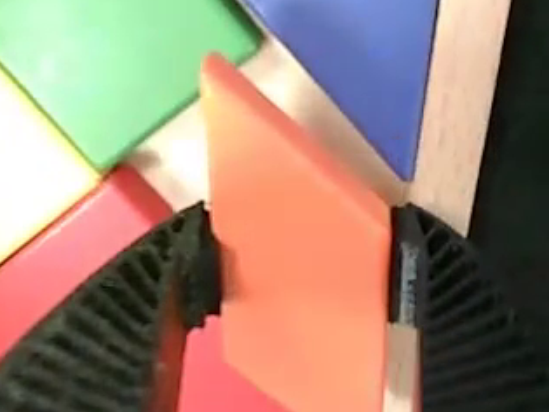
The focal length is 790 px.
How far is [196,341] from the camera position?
150 mm

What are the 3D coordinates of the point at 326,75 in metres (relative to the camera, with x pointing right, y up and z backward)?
(0.008, 0.021, -0.126)

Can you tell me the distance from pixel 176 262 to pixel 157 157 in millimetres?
32

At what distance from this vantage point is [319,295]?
0.124m

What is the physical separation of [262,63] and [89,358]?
57 millimetres

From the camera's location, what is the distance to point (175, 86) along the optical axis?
0.427ft

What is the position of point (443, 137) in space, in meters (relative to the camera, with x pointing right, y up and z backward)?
(0.028, 0.011, -0.128)

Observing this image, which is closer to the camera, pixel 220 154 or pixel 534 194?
pixel 220 154

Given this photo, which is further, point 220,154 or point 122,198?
point 122,198

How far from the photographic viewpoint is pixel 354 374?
131mm

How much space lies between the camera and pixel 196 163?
5.52 inches

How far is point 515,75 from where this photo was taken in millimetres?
128

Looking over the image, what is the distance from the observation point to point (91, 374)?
9.5cm

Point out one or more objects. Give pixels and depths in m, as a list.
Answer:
- green square (103,11): 0.126 m
- red triangle (44,281): 0.150 m
- orange parallelogram (295,313): 0.128 m

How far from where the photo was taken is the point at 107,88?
13.2cm

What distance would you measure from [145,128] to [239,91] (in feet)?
0.094

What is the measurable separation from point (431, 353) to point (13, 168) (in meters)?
0.082

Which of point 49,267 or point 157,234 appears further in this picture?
point 49,267
